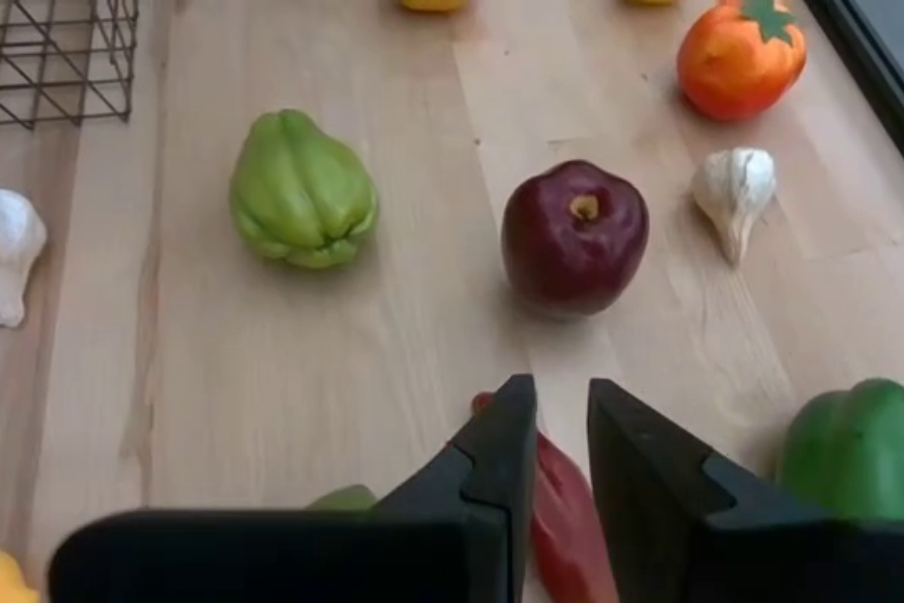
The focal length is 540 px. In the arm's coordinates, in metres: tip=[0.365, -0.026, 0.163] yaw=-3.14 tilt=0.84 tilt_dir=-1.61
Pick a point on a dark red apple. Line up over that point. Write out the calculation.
Dark red apple: at (575, 235)
Going straight down, the gripper lands at: (521, 506)
Error right in the image: about 0.019 m
Error up in the image: about 0.103 m
Image right, in the arm's axes = (cos(yaw), sin(yaw)) = (cos(-3.14), sin(-3.14)) = (-1.000, -0.002)
Image up, in the arm's axes = (-sin(yaw), cos(yaw)) = (0.002, -1.000)
Move = error right * image right + error up * image up = 0.019 * (-1.000, -0.002) + 0.103 * (0.002, -1.000) = (-0.019, -0.103) m
Target = tip + move = (0.365, -0.026) + (-0.019, -0.103) = (0.346, -0.129) m
Distance to move = sqrt((-0.019)^2 + (-0.103)^2) = 0.105 m
Lined up before moving (within 0.02 m)? 0.105 >= 0.02, so no
